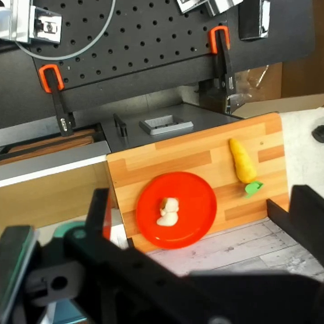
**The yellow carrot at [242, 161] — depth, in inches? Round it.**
Approx. 28 inches.

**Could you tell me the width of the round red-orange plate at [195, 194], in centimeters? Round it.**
Approx. 18 centimeters.

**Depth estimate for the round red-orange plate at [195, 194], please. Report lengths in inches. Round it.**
Approx. 29 inches.

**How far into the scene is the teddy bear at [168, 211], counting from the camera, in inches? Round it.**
Approx. 28 inches.

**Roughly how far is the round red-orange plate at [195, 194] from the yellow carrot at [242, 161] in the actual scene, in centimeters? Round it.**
Approx. 13 centimeters.

